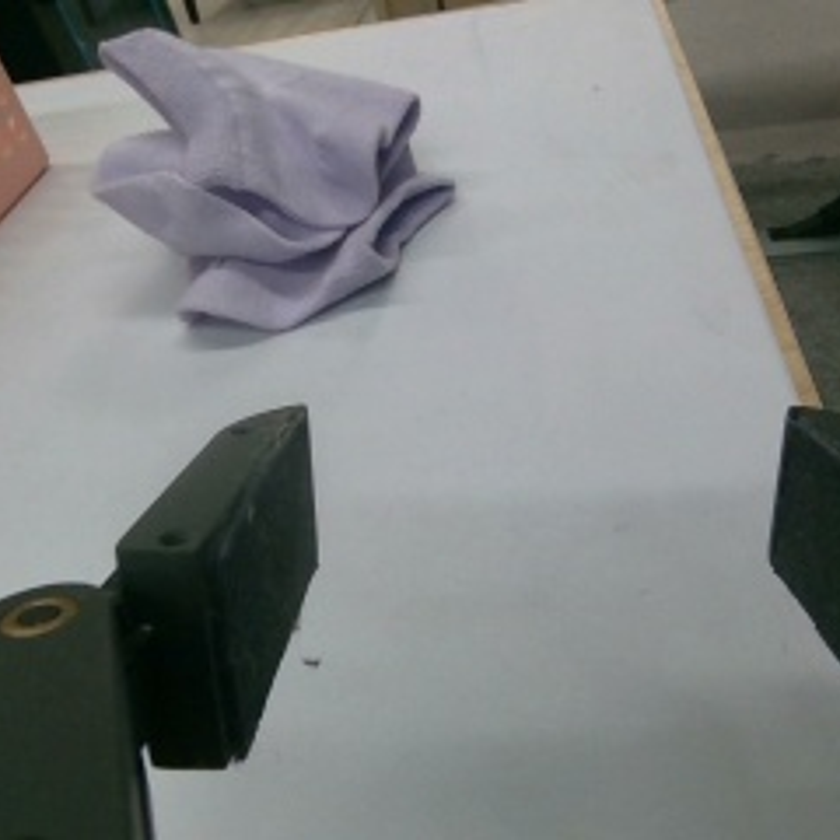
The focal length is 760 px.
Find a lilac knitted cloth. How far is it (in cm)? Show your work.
Position in the image: (278, 187)
Edges: (102, 158), (416, 231)
Apparent size = sqrt((416 - 102)^2 + (231 - 158)^2) = 322 px
Real size: about 9.7 cm
Depth = focal length * real size / apparent size = 760 * 9.7 / 322 = 22.9 cm
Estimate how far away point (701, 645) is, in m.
0.127
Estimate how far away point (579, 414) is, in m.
0.173
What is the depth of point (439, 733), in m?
0.125
